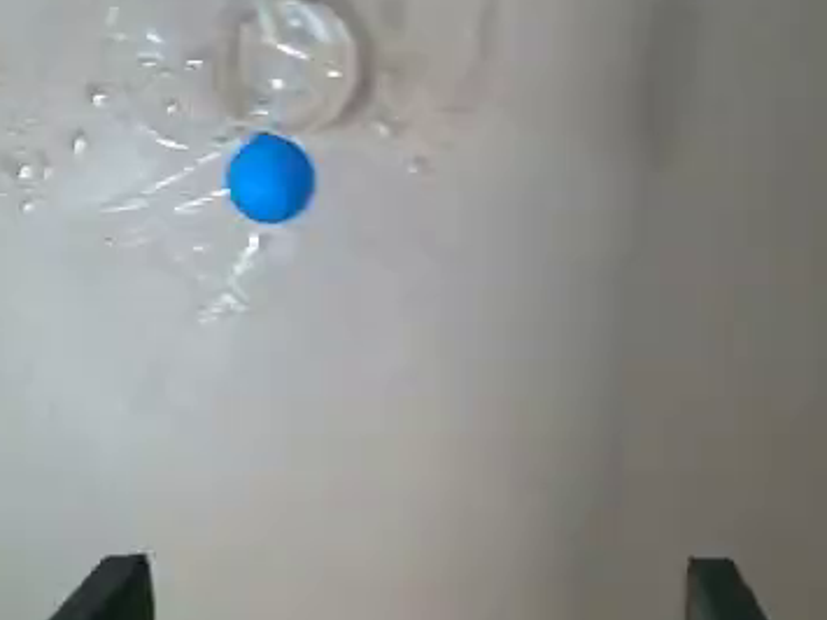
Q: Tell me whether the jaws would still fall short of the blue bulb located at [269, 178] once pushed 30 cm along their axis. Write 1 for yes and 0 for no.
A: 0
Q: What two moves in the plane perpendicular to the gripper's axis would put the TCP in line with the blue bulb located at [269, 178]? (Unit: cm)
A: 7.0 cm to the left, 6.0 cm up.
